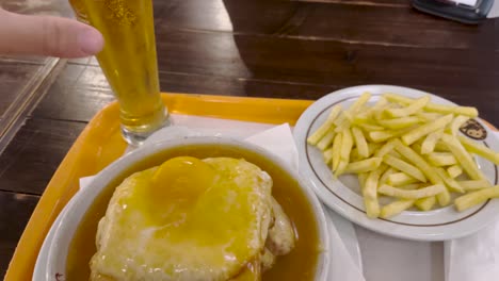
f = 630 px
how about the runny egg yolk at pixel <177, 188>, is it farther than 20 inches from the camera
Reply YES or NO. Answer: NO
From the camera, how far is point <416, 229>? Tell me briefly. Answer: The depth is 17.0 inches.
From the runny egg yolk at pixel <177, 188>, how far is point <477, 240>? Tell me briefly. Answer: ~8.3 inches
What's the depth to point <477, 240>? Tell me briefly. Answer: Around 17.2 inches.
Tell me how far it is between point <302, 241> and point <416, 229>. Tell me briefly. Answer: I'd say 3.4 inches.
